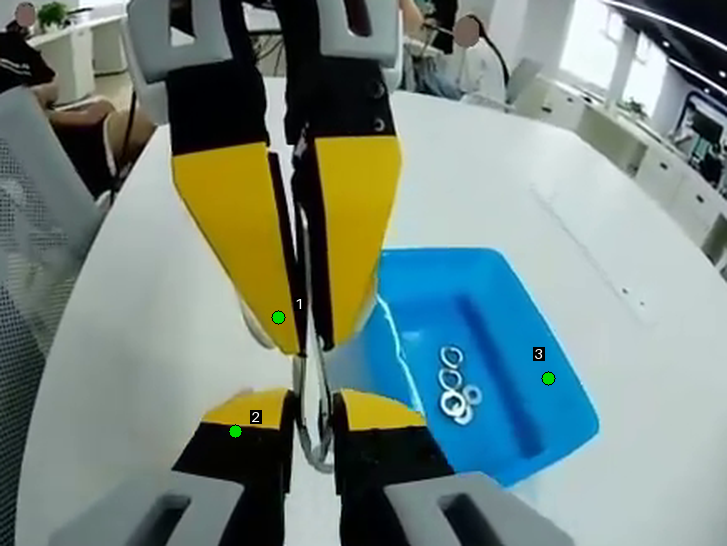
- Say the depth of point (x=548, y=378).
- approx. 21.5 centimeters
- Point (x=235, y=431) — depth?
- approx. 7.7 centimeters
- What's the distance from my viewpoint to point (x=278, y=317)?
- approx. 7.4 centimeters
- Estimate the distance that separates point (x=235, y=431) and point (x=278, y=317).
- approx. 3.4 centimeters
